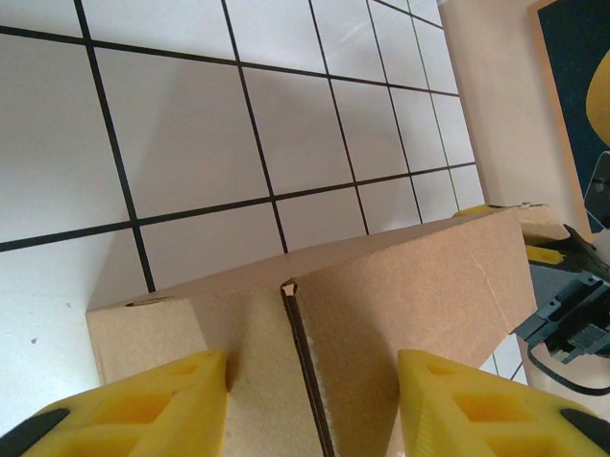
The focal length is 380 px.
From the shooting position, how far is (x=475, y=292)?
13.5 centimetres

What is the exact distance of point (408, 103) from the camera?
43.8 cm

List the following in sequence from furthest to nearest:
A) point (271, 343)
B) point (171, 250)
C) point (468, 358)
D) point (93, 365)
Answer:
1. point (171, 250)
2. point (93, 365)
3. point (468, 358)
4. point (271, 343)

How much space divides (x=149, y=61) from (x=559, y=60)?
0.523m

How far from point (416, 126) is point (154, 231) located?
33.8 centimetres

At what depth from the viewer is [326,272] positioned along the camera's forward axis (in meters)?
0.085

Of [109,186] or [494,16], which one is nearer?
[109,186]

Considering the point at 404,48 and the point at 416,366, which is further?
the point at 404,48

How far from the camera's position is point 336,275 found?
8.7 centimetres

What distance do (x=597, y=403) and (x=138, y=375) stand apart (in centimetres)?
67.3

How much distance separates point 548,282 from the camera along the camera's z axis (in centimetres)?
22.8

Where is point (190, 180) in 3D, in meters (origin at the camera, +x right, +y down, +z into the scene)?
(-0.070, -0.030, 0.231)

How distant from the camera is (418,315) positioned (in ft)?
0.350

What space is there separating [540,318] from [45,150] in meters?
0.302

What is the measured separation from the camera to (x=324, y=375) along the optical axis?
77 mm

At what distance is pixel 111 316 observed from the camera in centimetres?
15.2

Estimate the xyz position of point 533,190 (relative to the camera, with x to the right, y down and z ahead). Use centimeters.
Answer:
(32.8, -5.4, 54.2)

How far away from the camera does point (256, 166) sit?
0.269 m

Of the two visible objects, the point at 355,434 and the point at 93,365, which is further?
the point at 93,365

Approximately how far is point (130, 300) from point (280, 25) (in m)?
0.242

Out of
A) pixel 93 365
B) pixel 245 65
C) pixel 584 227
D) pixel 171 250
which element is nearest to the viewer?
pixel 93 365

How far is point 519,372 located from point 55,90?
627 mm

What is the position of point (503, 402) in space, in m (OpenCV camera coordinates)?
(0.037, 0.032, 0.069)
